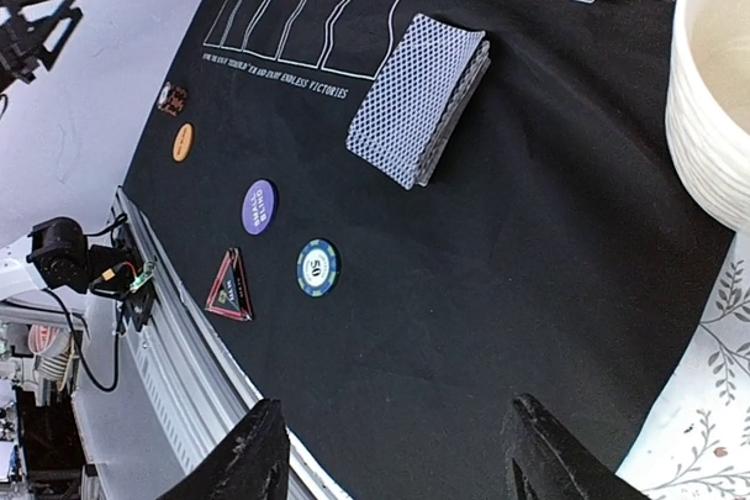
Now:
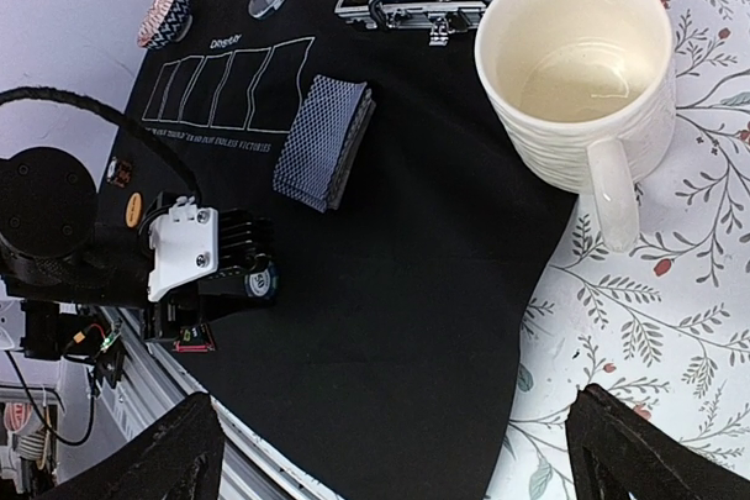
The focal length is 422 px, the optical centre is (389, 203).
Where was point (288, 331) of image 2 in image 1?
[340, 322]
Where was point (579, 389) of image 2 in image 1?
[679, 469]
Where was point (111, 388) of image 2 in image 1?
[136, 330]
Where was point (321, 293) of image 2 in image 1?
[389, 286]
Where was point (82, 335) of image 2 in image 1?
[111, 272]
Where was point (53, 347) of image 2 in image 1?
[82, 280]
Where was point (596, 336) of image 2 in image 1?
[717, 412]
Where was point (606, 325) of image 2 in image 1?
[731, 402]
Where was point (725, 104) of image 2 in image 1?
out of view
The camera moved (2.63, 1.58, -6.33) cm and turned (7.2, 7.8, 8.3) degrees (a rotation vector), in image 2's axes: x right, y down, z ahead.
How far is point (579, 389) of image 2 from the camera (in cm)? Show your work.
In image 1: (679, 469)
Lens distortion: too large to triangulate
Depth by eye ≈ 19.6 cm
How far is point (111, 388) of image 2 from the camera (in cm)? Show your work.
In image 1: (136, 330)
Lens distortion: too large to triangulate
Depth by eye ≈ 45.8 cm
